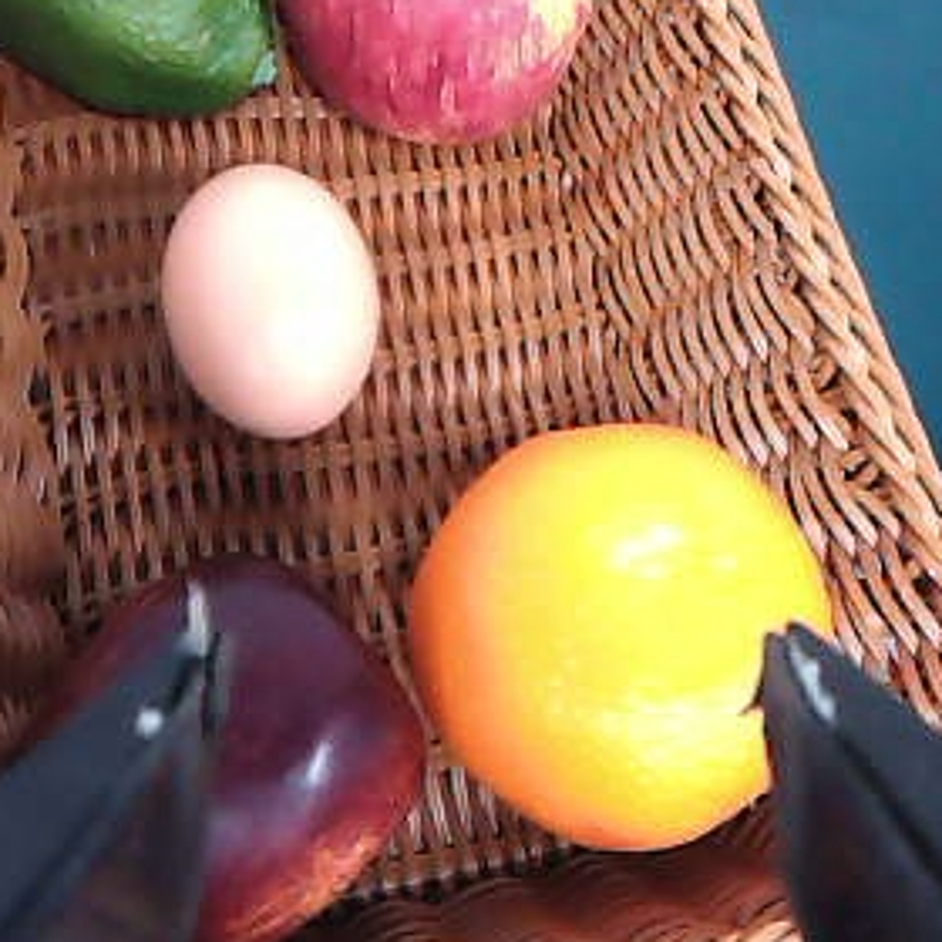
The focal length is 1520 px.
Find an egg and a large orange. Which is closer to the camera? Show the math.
Egg: at (270, 284), depth ~ 30.1 cm
Large orange: at (607, 580), depth ~ 26.4 cm
Compare the depths: 26.4 < 30.1
Closer: large orange
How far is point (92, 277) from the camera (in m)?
0.34
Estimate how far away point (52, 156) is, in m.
0.35
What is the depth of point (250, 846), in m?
0.24
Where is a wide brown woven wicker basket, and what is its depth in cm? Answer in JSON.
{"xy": [637, 257], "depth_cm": 35.3}
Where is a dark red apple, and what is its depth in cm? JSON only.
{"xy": [321, 731], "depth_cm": 24.6}
